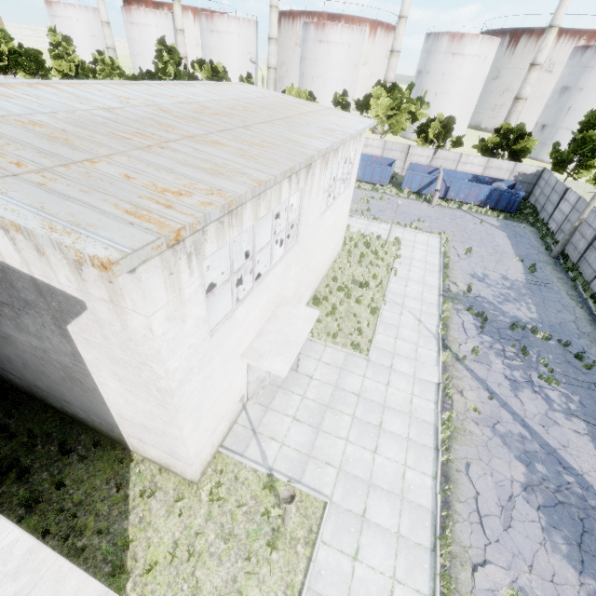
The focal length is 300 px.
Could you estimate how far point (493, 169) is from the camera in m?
35.5

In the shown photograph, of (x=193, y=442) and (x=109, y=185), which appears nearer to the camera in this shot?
(x=109, y=185)

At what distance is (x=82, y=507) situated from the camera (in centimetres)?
819

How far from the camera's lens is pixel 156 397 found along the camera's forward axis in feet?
21.0

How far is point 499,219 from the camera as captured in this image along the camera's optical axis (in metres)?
29.7

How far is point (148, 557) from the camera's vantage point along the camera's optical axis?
7.51 metres

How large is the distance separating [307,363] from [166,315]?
338 inches

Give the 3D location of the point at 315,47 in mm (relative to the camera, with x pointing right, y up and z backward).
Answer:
(3442, 50136, -59531)

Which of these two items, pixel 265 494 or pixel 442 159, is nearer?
pixel 265 494

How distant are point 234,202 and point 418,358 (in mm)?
11672

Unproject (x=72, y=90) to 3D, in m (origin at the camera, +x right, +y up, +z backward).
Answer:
(-6.70, 6.15, -8.84)

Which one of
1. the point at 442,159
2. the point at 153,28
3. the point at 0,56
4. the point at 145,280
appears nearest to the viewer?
the point at 145,280

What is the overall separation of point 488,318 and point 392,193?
66.7ft

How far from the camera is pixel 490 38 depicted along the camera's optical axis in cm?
5125

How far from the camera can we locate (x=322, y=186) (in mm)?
11891

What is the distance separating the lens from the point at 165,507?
27.5 ft

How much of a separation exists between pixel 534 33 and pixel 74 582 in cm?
11588

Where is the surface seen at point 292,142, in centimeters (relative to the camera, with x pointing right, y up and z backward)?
(-16, 483, -923)

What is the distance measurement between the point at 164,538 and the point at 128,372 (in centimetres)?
503

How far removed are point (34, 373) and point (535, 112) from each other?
4429 inches

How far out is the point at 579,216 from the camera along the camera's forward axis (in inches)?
860

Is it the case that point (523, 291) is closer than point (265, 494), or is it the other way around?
point (265, 494)

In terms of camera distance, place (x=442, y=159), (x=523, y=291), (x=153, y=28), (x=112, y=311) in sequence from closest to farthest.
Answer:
(x=112, y=311)
(x=523, y=291)
(x=442, y=159)
(x=153, y=28)
